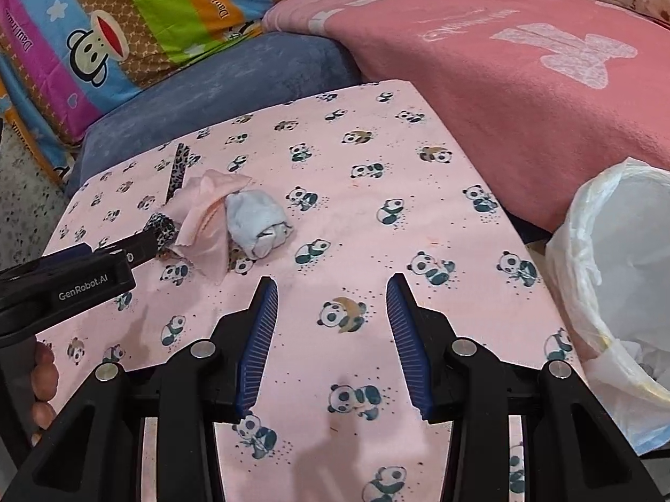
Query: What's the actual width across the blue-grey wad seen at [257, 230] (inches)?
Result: 2.0 inches
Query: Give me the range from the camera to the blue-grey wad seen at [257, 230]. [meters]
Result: 0.268 meters
